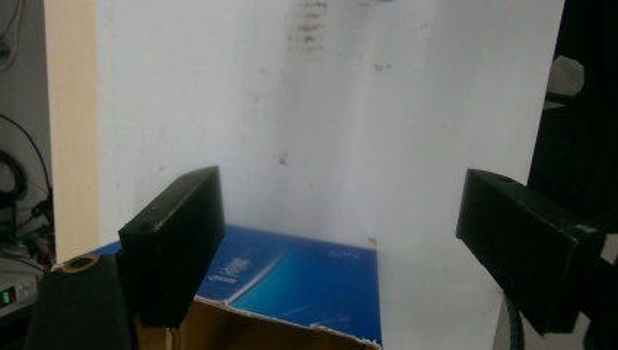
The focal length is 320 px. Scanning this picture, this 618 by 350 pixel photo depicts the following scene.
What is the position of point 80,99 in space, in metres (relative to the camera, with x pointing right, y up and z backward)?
(-0.294, 0.097, -0.403)

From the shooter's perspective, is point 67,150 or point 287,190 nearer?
point 287,190

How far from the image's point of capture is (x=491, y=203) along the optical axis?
8.9cm

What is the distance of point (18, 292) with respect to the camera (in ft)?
3.895

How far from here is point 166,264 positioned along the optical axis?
72mm

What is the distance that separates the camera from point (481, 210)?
0.307 ft

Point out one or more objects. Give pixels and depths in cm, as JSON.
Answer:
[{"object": "box", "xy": [292, 285], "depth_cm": 25.8}]

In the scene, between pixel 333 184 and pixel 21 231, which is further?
pixel 21 231

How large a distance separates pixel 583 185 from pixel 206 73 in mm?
501

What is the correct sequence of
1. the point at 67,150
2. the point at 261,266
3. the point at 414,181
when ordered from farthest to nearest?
the point at 67,150
the point at 414,181
the point at 261,266

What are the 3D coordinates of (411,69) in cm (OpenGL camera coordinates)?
(10.5, 10.9, -32.4)

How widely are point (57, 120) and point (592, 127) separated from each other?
0.705 metres

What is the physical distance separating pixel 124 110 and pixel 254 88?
17.1 cm

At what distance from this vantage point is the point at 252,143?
0.365 m

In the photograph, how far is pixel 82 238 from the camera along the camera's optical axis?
44.1 centimetres

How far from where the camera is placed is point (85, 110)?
0.404 meters

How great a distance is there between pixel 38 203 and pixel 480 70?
5.048 ft

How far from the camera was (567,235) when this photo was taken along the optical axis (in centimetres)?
6.5
